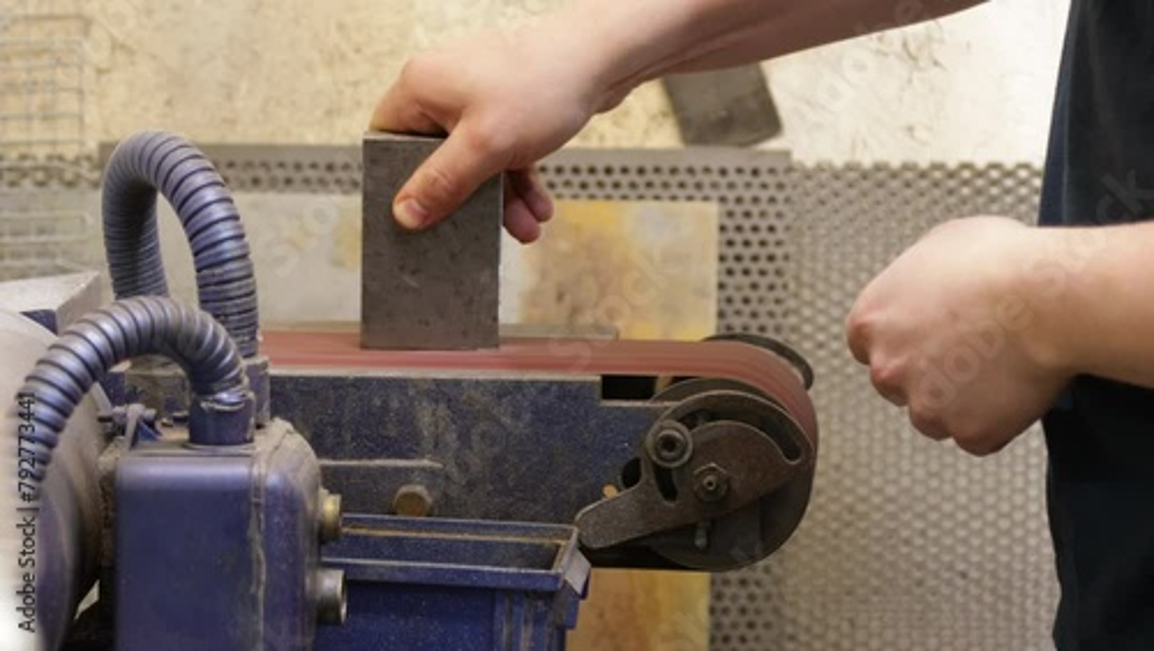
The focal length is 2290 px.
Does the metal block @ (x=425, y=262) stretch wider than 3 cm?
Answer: yep
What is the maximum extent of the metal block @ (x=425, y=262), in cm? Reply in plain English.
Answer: The span of the metal block @ (x=425, y=262) along its longest direction is 13 cm.
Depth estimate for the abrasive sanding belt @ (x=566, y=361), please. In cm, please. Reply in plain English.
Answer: The z-distance from the camera to the abrasive sanding belt @ (x=566, y=361) is 129 cm.
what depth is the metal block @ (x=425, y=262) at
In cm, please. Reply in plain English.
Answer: Seen from the camera, the metal block @ (x=425, y=262) lies at a depth of 134 cm.
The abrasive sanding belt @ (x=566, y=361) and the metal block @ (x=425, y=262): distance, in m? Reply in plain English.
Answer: The straight-line distance between the abrasive sanding belt @ (x=566, y=361) and the metal block @ (x=425, y=262) is 0.11 m.
